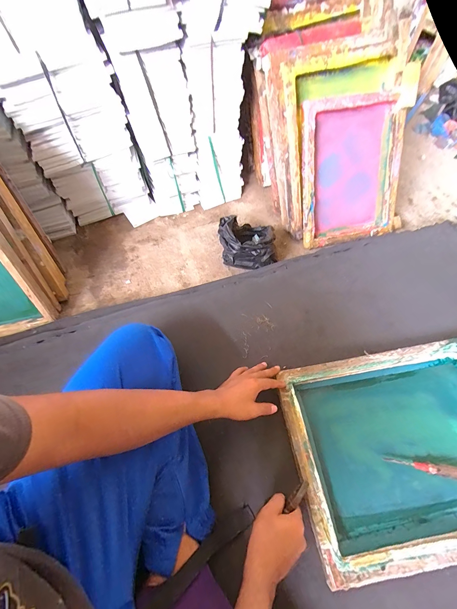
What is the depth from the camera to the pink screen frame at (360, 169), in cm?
81.3
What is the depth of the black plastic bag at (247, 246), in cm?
83.4
